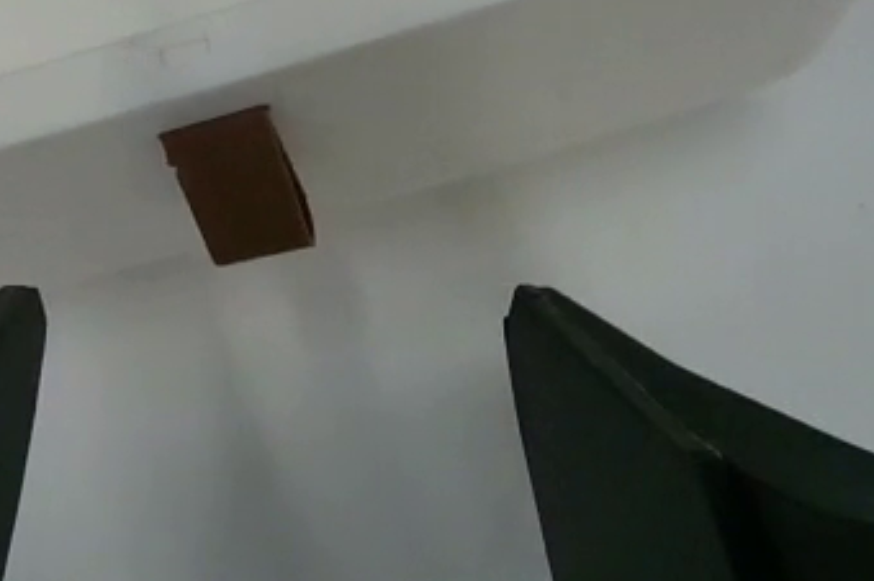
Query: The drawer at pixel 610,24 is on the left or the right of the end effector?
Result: right
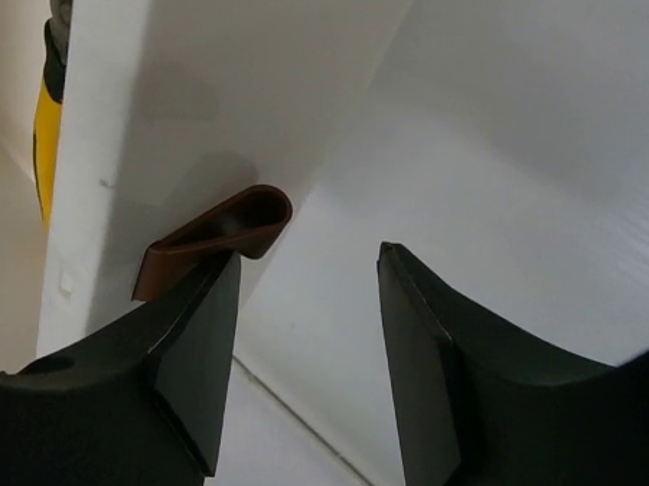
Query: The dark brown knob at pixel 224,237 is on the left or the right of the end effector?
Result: left
